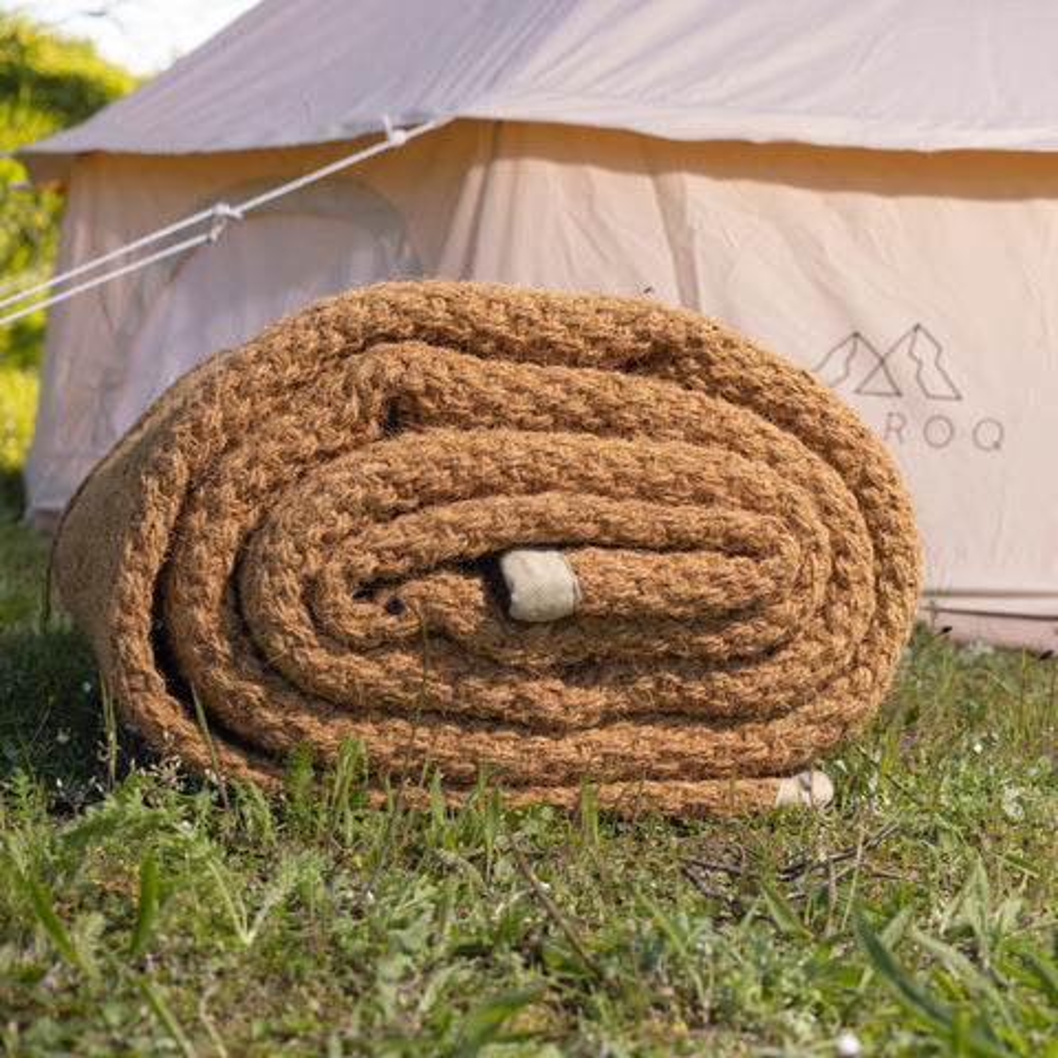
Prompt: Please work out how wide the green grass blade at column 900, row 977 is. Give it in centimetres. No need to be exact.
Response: about 1cm

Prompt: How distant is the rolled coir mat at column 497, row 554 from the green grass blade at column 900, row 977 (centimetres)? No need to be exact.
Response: about 29cm

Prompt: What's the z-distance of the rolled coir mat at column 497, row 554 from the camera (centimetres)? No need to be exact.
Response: about 92cm

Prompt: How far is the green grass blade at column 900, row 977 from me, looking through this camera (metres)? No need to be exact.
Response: about 0.77m

